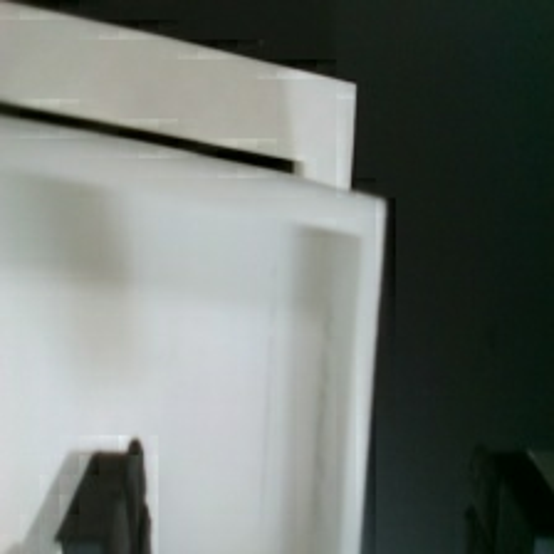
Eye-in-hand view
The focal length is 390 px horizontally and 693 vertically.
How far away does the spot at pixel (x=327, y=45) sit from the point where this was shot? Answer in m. Estimated at 0.189 m.
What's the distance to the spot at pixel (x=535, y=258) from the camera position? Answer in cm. Its depth is about 21.5 cm.
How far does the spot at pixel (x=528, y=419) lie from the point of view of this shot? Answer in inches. Roughly 8.8 in from the viewpoint.
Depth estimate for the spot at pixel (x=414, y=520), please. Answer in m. That's 0.220 m.
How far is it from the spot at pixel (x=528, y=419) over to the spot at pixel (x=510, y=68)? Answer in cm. Estimated: 11.1 cm.
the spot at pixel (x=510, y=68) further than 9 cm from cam yes
